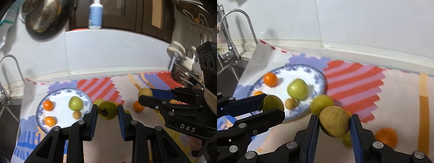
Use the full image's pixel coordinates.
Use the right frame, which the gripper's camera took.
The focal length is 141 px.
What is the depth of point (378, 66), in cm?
38.0
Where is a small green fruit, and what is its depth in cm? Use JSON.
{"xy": [347, 140], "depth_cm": 21.7}
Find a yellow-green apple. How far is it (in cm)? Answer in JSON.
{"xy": [321, 104], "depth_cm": 25.5}
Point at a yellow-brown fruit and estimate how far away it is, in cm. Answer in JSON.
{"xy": [335, 121], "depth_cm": 10.7}
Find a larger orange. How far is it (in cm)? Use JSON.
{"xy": [387, 136], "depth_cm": 19.6}
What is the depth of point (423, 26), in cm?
27.3
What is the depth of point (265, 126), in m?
0.12
